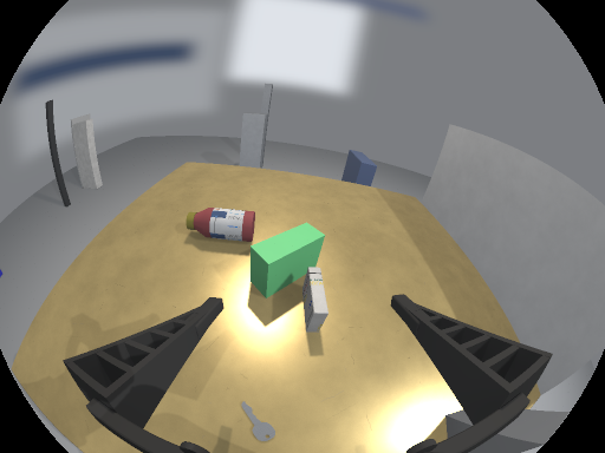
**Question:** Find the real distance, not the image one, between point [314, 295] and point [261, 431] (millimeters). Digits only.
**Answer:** 152

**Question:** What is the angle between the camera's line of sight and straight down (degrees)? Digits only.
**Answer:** 56

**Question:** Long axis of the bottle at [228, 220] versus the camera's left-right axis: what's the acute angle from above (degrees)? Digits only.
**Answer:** 5

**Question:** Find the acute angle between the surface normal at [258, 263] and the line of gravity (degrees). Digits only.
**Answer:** 89

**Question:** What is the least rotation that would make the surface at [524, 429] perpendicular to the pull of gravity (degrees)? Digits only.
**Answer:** 60

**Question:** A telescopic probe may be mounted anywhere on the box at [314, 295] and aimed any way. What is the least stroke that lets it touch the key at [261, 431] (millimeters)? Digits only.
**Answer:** 106

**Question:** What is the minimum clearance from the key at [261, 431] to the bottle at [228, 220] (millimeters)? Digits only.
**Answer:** 226

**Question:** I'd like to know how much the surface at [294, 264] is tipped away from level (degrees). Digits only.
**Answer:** 90

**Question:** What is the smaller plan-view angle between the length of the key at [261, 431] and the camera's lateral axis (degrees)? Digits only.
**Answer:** 54

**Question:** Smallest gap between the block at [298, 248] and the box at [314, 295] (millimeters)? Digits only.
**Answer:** 17

